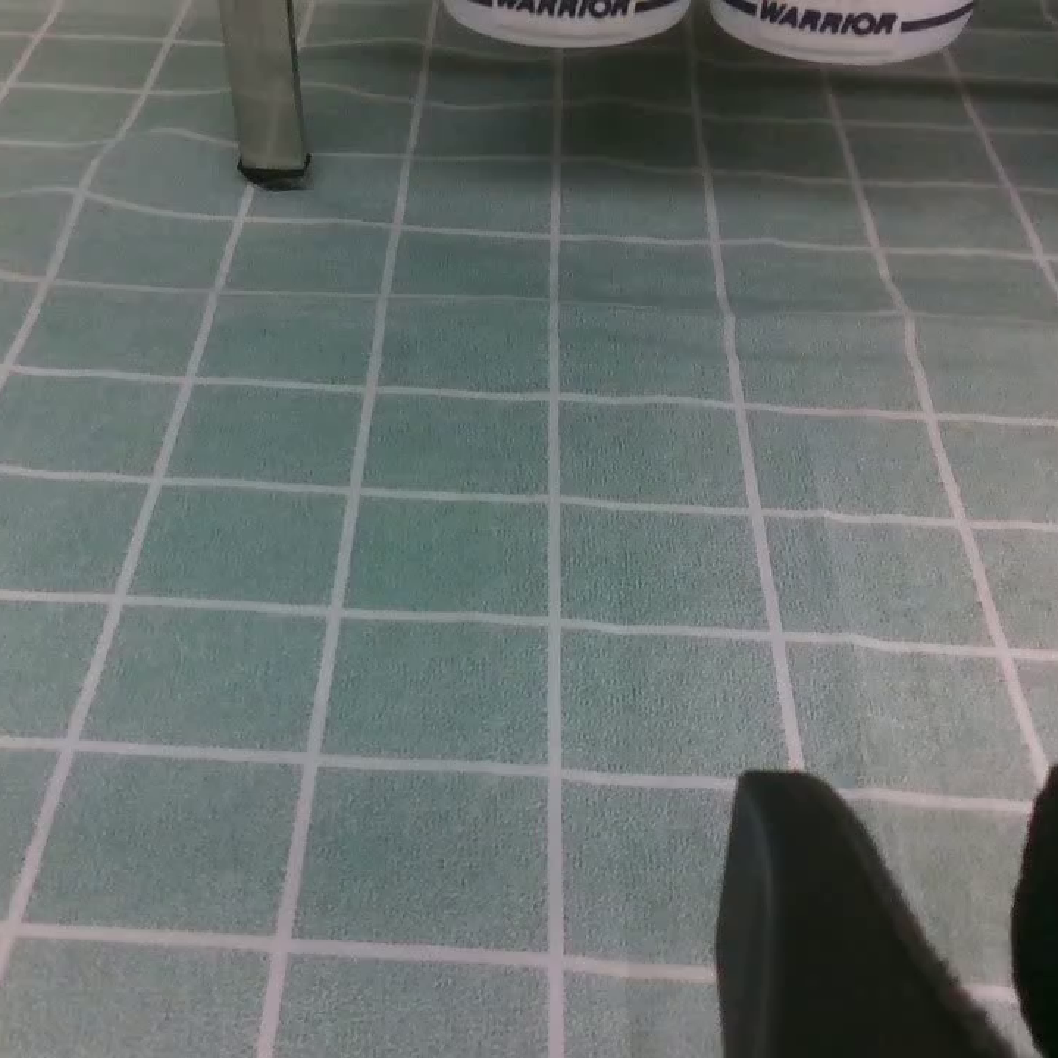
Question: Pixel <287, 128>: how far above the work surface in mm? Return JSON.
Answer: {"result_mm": 18}

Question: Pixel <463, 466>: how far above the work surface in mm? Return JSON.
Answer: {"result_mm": 0}

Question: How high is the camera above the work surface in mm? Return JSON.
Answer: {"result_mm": 211}

